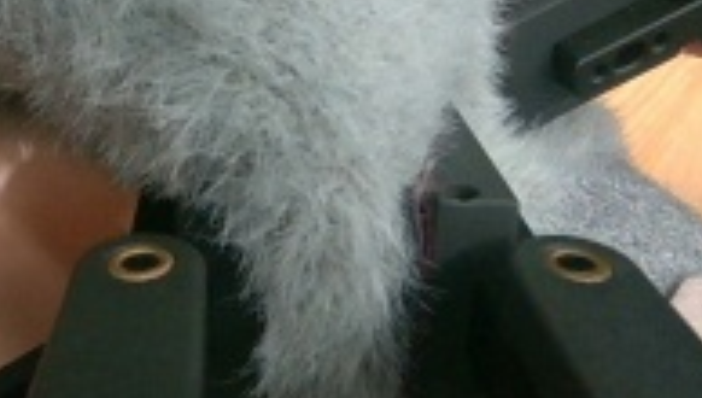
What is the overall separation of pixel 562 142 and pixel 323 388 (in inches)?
2.61

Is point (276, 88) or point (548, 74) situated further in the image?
point (548, 74)

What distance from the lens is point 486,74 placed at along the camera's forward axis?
0.101 m

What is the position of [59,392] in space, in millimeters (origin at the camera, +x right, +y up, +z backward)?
(-22, -14, -57)

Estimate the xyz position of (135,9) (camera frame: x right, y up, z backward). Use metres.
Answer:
(-0.022, 0.019, -0.075)

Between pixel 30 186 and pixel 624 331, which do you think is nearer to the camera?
pixel 624 331

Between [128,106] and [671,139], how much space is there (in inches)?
16.32

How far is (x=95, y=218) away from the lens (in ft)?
0.850

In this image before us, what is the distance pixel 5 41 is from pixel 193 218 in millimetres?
27

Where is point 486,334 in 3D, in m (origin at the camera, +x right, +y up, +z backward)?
(0.013, -0.013, -0.081)

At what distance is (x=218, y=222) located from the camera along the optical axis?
80 millimetres

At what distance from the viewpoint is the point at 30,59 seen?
77 millimetres

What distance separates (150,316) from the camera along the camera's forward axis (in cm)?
6.6

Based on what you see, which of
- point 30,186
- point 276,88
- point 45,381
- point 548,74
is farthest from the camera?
point 30,186

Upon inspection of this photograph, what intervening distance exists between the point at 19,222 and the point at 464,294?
0.219 metres

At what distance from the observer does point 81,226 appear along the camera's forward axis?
0.852 feet

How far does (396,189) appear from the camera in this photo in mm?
86

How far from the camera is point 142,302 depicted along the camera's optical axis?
0.223ft

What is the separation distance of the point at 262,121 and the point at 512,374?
3.3 cm

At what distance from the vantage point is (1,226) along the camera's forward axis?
0.260 m

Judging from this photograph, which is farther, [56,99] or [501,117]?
[501,117]

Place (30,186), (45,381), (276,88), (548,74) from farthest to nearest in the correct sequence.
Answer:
(30,186) → (548,74) → (276,88) → (45,381)
